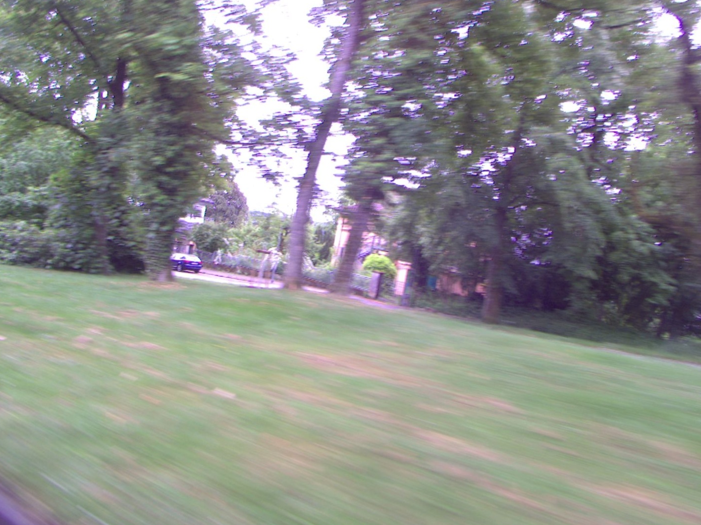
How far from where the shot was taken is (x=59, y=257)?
53.3 ft

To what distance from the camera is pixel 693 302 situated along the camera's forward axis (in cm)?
2233

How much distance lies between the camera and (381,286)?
3457 cm

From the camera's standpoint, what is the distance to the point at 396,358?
20.6 ft

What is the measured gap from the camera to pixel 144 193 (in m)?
12.7

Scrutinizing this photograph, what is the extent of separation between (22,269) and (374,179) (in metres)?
11.4

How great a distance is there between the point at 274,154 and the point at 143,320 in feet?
25.6

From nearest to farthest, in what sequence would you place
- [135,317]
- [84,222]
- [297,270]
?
[135,317] < [297,270] < [84,222]

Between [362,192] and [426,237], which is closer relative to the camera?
[362,192]

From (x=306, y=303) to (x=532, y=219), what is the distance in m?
17.0

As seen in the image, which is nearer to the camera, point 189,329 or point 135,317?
point 189,329

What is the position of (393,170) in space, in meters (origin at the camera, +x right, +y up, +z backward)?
(1.03, 2.09, -11.63)

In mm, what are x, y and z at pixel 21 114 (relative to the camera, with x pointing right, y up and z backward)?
(-9409, 4074, -14730)

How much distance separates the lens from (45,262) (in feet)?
54.6

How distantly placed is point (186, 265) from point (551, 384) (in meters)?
37.7

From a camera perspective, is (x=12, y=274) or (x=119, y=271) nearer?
(x=12, y=274)

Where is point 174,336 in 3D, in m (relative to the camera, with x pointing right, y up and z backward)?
(-2.43, -0.99, -6.91)

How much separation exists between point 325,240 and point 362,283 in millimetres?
17053

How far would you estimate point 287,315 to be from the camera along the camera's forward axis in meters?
8.63

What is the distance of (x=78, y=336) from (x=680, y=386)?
7.40 meters

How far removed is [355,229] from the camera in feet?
39.7

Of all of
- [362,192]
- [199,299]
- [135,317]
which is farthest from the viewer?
[362,192]

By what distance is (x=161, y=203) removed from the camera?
41.6 ft
